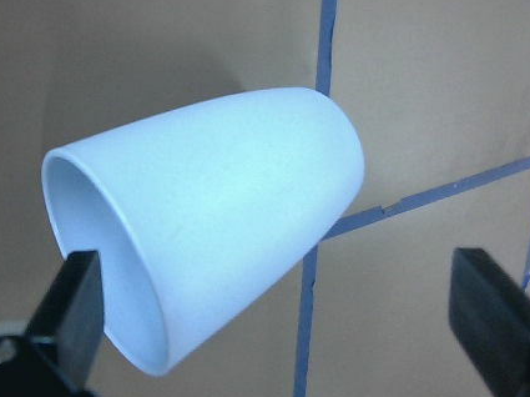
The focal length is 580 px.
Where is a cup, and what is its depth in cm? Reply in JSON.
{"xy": [200, 200], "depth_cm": 17.2}
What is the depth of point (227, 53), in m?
0.251
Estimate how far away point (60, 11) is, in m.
0.207
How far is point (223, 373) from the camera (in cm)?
30.2
